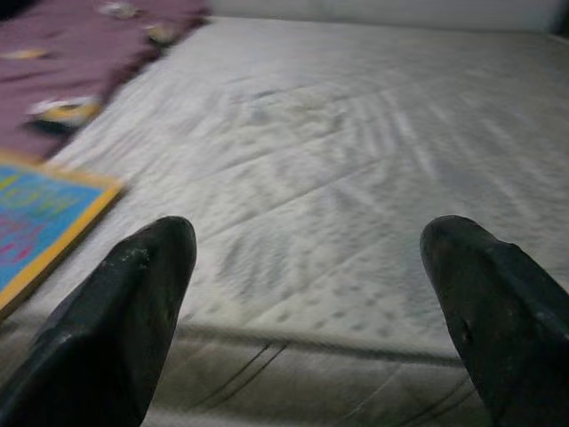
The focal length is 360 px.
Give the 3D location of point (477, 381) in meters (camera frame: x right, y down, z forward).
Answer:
(0.040, 0.035, 0.076)

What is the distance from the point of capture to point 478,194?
1.356 feet

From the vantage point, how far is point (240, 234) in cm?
34.1

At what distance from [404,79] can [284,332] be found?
2.252ft

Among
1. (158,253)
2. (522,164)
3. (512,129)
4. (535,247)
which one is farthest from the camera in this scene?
(512,129)

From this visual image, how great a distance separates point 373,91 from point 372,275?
1.625ft

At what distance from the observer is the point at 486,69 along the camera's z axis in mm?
868

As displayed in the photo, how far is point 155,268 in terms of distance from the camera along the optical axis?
0.072 meters

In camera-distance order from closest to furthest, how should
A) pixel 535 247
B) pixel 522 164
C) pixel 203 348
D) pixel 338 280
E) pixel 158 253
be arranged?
pixel 158 253, pixel 203 348, pixel 338 280, pixel 535 247, pixel 522 164

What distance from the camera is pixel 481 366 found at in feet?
0.242

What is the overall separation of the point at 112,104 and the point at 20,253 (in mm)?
366

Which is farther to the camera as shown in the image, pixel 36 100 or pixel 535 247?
pixel 36 100

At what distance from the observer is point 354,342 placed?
25.7 cm

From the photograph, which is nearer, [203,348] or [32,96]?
[203,348]

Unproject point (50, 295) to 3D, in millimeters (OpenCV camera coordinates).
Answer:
(-184, 63, 280)

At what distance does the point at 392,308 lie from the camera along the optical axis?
10.95 inches

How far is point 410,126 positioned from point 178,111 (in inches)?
14.44

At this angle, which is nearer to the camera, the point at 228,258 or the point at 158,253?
the point at 158,253

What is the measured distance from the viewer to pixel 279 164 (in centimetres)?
45.1

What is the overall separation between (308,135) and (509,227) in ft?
0.919

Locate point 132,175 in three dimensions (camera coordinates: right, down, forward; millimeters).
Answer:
(-181, -45, 421)

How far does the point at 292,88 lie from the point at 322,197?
0.372 m

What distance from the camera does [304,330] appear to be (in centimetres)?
26.2
